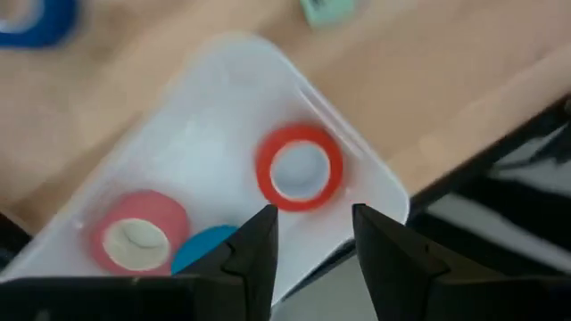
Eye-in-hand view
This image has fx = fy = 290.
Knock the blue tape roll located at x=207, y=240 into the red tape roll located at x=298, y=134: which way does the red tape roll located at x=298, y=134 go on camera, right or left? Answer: Right.
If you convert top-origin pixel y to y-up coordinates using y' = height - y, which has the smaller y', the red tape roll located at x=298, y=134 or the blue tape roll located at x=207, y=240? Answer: The blue tape roll.
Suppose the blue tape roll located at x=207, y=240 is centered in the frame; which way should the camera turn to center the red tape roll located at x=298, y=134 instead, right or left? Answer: Right.
